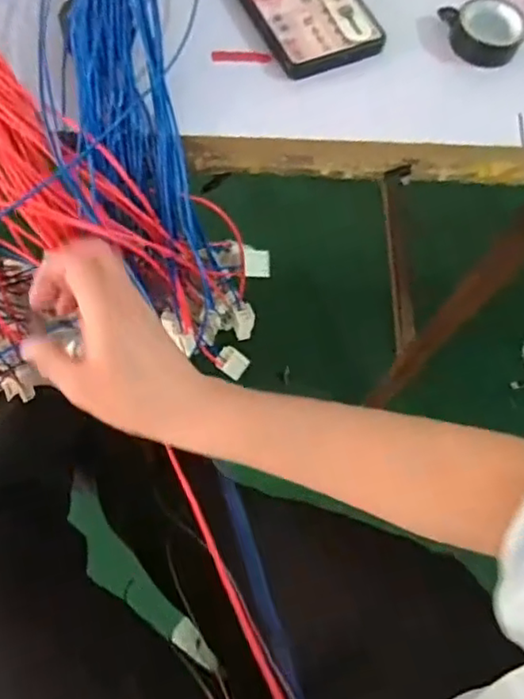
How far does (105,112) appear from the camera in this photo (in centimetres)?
38.6

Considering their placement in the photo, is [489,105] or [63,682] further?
[63,682]

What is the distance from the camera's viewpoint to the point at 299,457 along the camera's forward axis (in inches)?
16.08

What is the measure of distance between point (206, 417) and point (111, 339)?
0.258ft

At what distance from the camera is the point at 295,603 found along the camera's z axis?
49.9 centimetres

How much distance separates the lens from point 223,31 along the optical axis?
0.435m

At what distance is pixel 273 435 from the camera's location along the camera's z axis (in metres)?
0.405

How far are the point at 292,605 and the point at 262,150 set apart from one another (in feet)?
1.150

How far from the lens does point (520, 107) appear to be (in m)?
0.435

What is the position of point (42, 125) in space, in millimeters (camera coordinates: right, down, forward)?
(-140, -142, 381)

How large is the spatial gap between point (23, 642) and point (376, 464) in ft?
1.126

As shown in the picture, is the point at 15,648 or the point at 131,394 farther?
the point at 15,648

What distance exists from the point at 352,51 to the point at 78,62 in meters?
0.183

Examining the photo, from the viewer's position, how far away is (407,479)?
414 mm

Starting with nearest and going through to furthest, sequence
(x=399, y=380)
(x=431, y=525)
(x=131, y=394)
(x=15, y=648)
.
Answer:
(x=131, y=394) → (x=431, y=525) → (x=15, y=648) → (x=399, y=380)

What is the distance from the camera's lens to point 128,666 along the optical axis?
1.725 ft

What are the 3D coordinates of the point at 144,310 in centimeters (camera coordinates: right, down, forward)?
(-7.6, -2.5, 38.9)

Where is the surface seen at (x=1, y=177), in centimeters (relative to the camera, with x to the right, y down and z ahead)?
(-17.0, -11.2, 38.7)

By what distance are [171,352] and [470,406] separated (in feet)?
3.160

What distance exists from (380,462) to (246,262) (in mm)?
189

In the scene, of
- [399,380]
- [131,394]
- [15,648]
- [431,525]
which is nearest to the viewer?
[131,394]

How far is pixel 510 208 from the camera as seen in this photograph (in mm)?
1396
